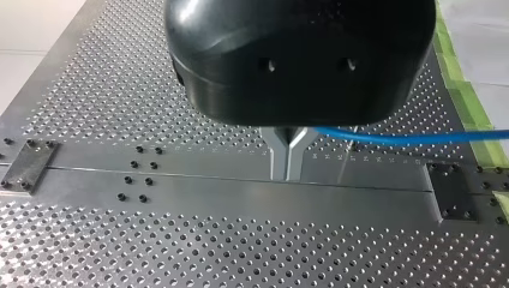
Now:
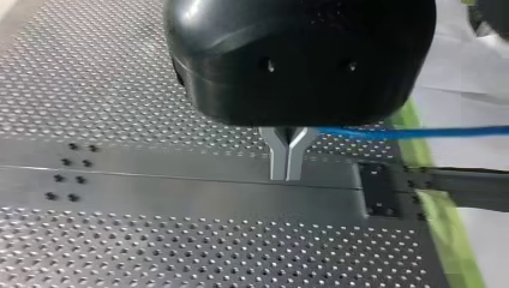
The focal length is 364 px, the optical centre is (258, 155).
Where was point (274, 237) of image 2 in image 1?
[344, 240]
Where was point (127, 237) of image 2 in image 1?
[197, 238]
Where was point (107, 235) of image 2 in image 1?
[178, 236]
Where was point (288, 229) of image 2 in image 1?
[359, 233]
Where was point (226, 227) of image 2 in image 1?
[294, 230]
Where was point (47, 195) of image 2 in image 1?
[119, 196]
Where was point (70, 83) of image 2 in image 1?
[132, 88]
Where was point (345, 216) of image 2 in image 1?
[418, 220]
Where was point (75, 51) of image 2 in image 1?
[134, 56]
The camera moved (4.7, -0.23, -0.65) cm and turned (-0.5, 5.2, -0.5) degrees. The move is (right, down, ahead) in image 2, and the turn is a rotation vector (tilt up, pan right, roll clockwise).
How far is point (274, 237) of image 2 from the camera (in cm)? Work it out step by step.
In image 1: (344, 240)
Lens distortion: small
With the camera's turn undone = (344, 240) rotated by (0.5, -5.2, 0.5) degrees = (309, 236)
Disparity in x = 309 - 274 = 35 px
Pixels from centre = 309 - 258 = 51 px
Depth = (focal length * move right - pixels from centre * move ahead) / disparity = (364 * 4.7 - 51 * (-0.65)) / 35 = (1710.8 - (-33.15)) / 35 = 1743.95 / 35 = 49.8 cm
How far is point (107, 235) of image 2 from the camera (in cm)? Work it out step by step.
In image 1: (178, 236)
Lens distortion: small
With the camera's turn undone = (178, 236) rotated by (0.5, -5.2, 0.5) degrees = (142, 234)
Disparity in x = 142 - 107 = 35 px
Pixels from centre = 142 - 258 = -116 px
Depth = (focal length * move right - pixels from centre * move ahead) / disparity = (364 * 4.7 - (-116) * (-0.65)) / 35 = (1710.8 - 75.4) / 35 = 1635.4 / 35 = 46.7 cm
